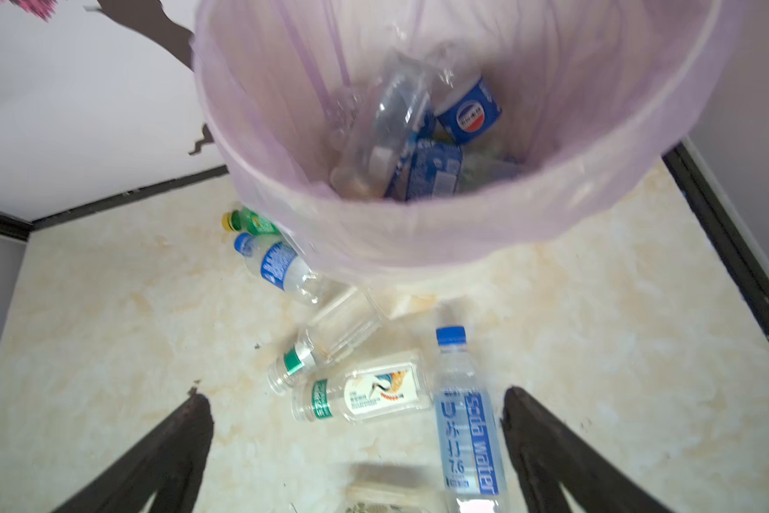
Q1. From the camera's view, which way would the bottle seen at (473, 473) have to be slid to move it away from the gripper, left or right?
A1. right

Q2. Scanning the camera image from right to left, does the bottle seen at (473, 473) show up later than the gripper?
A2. no

